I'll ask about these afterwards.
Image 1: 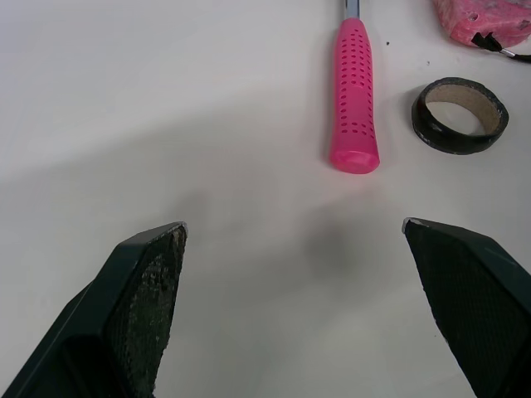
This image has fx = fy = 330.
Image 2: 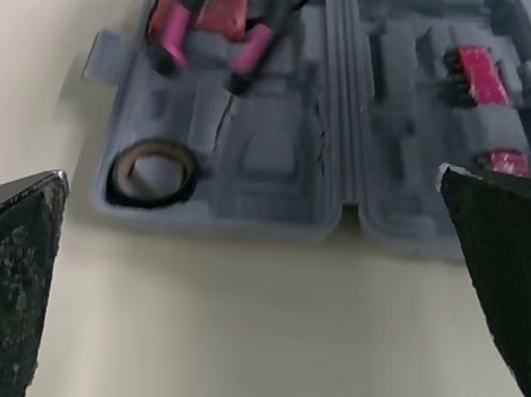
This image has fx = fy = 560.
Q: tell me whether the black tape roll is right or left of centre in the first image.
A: right
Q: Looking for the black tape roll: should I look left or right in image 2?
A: left
